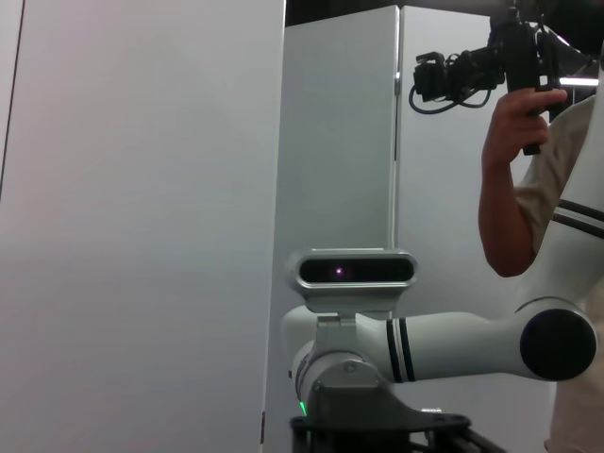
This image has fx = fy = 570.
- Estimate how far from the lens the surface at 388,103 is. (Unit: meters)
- About 1.598 m
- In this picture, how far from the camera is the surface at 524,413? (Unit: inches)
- About 55.6 in
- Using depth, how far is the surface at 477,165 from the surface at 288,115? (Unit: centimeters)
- About 54.7 cm
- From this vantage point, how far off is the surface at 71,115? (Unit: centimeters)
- About 88.1 cm
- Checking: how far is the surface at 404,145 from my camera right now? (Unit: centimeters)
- About 156.6 cm
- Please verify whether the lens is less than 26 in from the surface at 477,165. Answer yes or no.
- No
